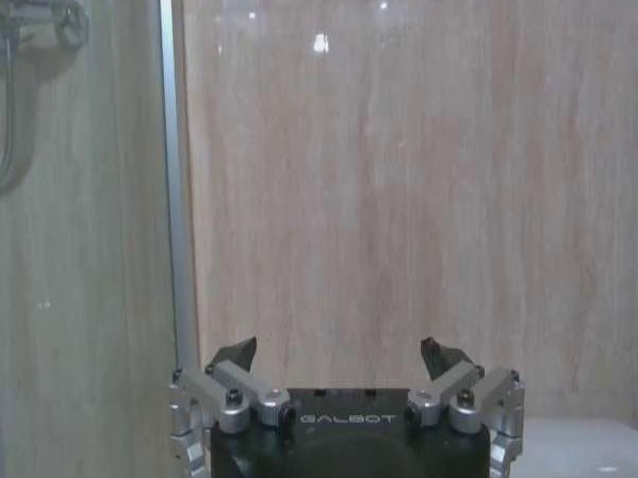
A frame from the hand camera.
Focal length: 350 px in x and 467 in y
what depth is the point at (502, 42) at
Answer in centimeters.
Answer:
Approximately 65 centimeters
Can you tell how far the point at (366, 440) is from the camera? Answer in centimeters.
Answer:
Approximately 12 centimeters
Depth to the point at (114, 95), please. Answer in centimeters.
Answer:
Approximately 58 centimeters
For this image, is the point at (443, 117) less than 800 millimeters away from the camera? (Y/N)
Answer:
Y
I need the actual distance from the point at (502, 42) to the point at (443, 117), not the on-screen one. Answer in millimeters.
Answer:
Approximately 152 millimeters
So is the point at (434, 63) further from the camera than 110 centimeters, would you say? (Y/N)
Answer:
N
